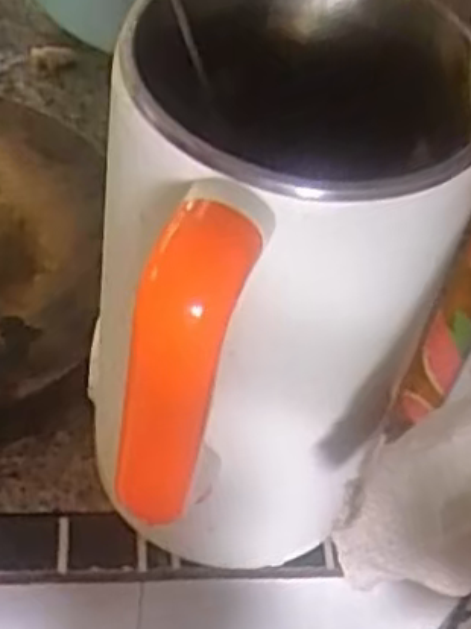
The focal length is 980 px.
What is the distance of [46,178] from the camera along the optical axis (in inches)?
23.79

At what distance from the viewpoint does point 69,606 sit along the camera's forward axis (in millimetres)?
523

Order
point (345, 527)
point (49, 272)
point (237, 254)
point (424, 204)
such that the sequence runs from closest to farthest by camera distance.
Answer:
point (237, 254) < point (424, 204) < point (345, 527) < point (49, 272)

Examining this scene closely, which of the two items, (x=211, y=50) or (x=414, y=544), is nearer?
(x=414, y=544)

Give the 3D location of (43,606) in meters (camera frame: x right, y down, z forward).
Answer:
(-0.104, 0.158, 0.521)

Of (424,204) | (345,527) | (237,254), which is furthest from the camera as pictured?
(345,527)

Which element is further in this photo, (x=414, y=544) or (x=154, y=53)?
(x=154, y=53)

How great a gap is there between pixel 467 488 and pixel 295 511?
16.0cm

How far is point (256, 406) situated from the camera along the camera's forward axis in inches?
15.12

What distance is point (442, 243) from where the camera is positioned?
1.145 ft

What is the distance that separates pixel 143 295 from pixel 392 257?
0.090 metres

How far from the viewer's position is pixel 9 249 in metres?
0.565

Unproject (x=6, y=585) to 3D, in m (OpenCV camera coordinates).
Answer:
(-0.118, 0.140, 0.500)

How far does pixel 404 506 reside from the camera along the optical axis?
0.350 m

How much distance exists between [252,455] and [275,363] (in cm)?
7.0

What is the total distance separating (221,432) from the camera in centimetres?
39.9

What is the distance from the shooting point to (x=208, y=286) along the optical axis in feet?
0.981

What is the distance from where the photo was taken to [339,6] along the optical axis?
0.397 m

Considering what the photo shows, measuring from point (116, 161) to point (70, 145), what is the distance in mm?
285

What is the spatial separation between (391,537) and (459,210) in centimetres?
12.2

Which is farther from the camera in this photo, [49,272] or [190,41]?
[49,272]

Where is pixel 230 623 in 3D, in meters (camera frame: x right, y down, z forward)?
(-0.003, 0.179, 0.559)

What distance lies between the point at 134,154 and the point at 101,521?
0.802ft
